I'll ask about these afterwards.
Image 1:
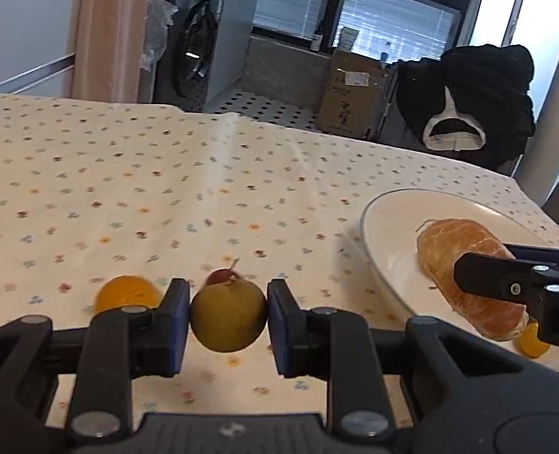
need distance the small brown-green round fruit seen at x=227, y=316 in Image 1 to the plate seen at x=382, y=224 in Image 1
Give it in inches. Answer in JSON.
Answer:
{"value_in": 9}
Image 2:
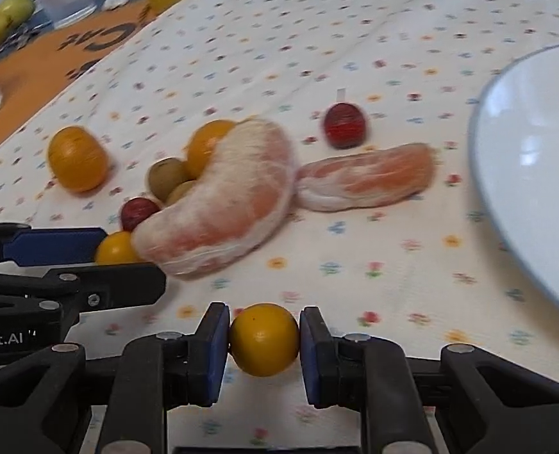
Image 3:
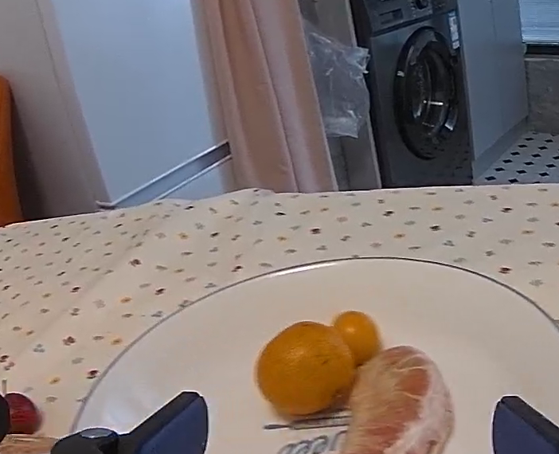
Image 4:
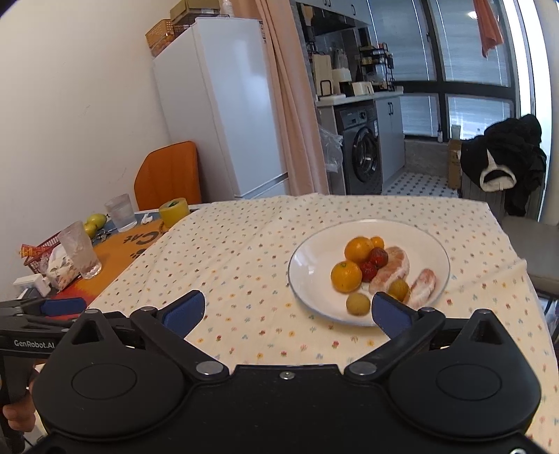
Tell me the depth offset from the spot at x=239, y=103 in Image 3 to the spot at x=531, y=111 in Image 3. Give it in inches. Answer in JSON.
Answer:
{"value_in": 51}
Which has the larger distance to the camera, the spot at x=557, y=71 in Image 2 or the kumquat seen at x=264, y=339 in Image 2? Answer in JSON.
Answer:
{"value": "spot at x=557, y=71 in Image 2"}
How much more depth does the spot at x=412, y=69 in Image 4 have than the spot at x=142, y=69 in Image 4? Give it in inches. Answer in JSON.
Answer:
{"value_in": 40}
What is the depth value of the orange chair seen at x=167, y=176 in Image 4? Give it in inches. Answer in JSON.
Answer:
{"value_in": 49}
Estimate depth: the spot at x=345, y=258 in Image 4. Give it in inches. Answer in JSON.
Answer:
{"value_in": 15}
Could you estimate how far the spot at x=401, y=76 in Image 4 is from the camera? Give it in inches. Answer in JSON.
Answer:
{"value_in": 88}
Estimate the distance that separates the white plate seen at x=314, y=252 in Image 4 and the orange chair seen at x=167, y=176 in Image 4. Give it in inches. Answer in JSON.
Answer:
{"value_in": 44}
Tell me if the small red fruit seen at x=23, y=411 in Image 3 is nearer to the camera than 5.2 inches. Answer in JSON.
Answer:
{"value": false}
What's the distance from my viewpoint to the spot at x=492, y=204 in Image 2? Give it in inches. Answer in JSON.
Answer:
{"value_in": 6}
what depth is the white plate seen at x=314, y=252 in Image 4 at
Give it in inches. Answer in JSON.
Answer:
{"value_in": 15}
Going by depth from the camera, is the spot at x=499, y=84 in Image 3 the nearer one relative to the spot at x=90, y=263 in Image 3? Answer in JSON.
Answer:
{"value": false}
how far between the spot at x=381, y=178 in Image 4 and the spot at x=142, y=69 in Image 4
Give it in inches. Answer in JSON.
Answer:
{"value_in": 79}
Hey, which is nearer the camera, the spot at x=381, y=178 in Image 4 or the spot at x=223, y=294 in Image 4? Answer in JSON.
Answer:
{"value": "spot at x=223, y=294 in Image 4"}
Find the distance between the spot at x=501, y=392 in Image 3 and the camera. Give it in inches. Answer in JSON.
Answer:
{"value_in": 9}
